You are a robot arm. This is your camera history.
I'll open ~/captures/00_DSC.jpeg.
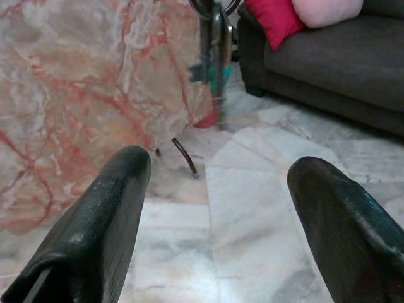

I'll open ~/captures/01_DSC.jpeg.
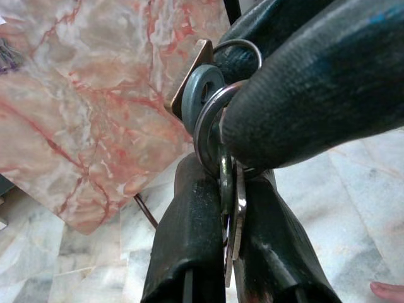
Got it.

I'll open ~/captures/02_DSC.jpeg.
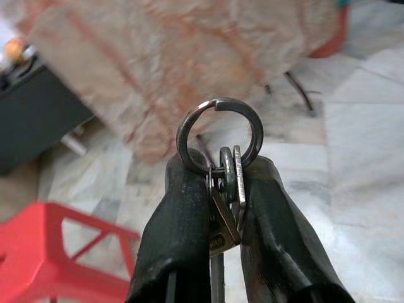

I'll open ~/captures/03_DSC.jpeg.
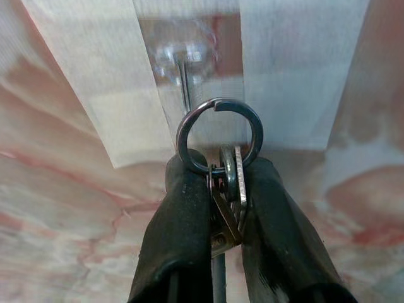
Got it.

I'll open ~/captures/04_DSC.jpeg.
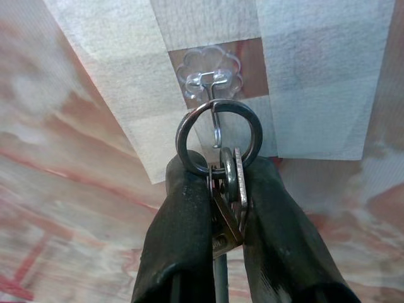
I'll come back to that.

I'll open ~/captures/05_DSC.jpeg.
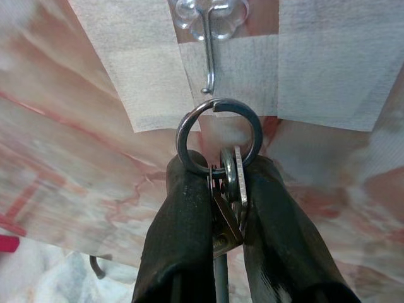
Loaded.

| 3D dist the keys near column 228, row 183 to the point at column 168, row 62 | 4.5 centimeters |
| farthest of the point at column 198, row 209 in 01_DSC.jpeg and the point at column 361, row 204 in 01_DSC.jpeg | The point at column 361, row 204 in 01_DSC.jpeg |
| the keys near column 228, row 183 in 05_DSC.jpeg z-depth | 8.8 centimeters |
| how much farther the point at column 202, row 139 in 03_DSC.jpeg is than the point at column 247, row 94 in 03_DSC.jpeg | 2.0 centimeters |
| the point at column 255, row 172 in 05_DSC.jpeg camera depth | 9.2 centimeters |
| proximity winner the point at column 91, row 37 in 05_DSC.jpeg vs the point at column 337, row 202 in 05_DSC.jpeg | The point at column 91, row 37 in 05_DSC.jpeg |
